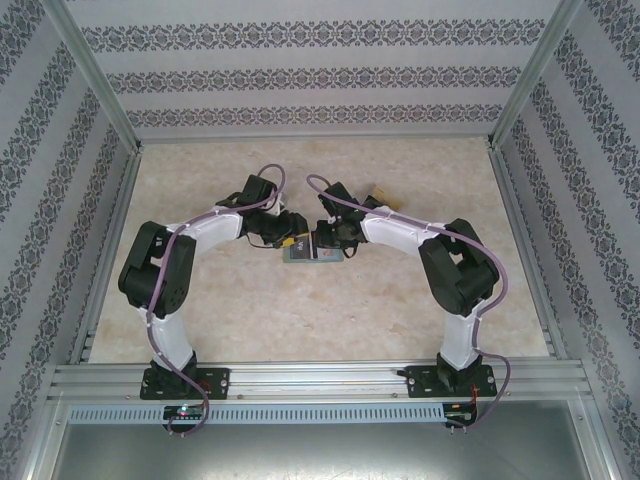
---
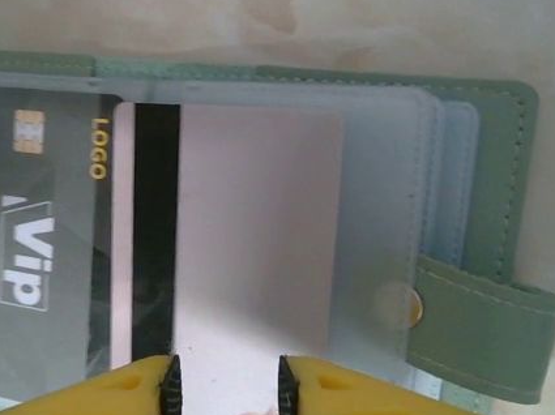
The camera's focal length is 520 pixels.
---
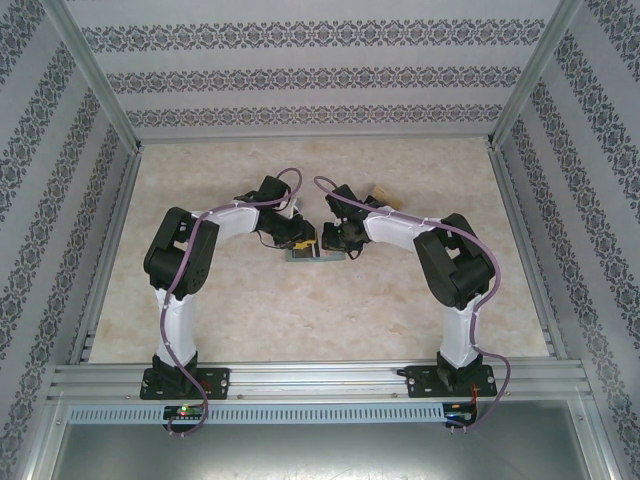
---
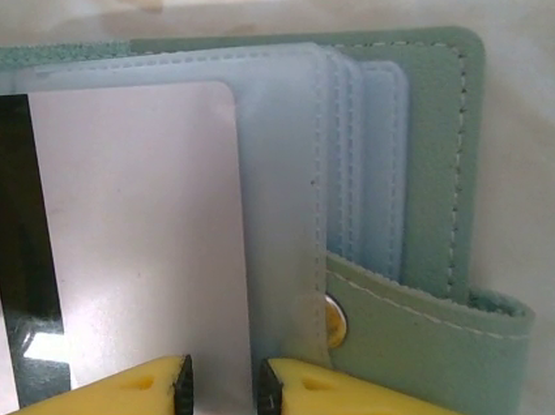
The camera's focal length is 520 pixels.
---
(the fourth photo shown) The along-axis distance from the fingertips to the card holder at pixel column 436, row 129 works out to 8 millimetres.
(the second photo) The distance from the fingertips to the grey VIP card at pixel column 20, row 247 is 72 millimetres.
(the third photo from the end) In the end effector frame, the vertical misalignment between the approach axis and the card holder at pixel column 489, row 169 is 29 millimetres up.
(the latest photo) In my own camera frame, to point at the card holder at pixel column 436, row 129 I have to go up.
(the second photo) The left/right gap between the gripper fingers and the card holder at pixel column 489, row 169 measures 54 millimetres right.
